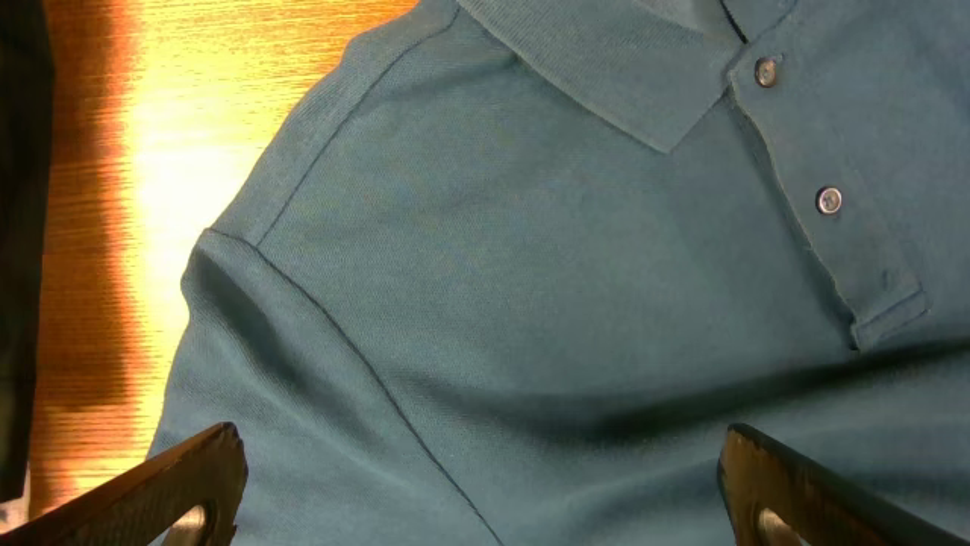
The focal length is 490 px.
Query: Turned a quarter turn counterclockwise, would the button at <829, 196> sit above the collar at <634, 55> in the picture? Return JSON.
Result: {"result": "yes"}
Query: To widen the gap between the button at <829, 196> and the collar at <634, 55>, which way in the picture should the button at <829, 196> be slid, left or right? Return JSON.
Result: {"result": "right"}
